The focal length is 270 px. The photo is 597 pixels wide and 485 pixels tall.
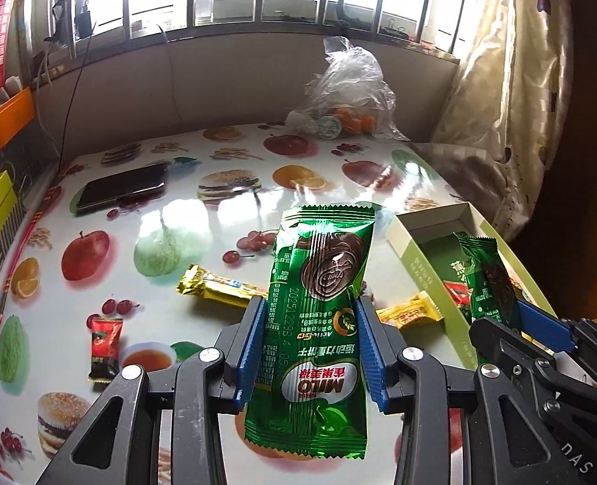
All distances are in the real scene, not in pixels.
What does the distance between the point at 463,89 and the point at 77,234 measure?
92.6 centimetres

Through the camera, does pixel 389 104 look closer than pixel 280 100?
Yes

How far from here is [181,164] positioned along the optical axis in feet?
1.330

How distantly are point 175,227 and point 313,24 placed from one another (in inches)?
19.82

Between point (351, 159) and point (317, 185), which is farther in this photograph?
point (351, 159)

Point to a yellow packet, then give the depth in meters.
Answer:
[410,313], 0.230 meters

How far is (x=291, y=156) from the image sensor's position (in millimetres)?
438

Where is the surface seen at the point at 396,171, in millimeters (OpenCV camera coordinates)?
(170, -122, 433)

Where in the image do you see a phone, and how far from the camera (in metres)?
[122,187], 0.342 metres

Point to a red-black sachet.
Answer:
(105, 348)

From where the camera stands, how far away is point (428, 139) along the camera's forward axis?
721 mm

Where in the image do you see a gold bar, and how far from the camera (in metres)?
[218,287], 0.235 metres

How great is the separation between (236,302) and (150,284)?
0.103m

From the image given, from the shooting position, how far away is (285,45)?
45.2cm

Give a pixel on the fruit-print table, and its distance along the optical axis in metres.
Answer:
(205, 222), 0.319 metres

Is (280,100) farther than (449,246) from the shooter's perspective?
Yes

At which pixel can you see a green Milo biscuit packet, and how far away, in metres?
[316, 292], 0.116 metres

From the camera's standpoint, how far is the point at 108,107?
405 mm

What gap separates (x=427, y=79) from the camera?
1.907 ft

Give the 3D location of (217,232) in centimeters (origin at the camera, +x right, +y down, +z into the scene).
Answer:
(-9.7, -1.2, 30.9)

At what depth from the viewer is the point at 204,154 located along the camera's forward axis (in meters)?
0.429

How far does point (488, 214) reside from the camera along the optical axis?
577 mm

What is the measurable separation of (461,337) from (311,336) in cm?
19.2
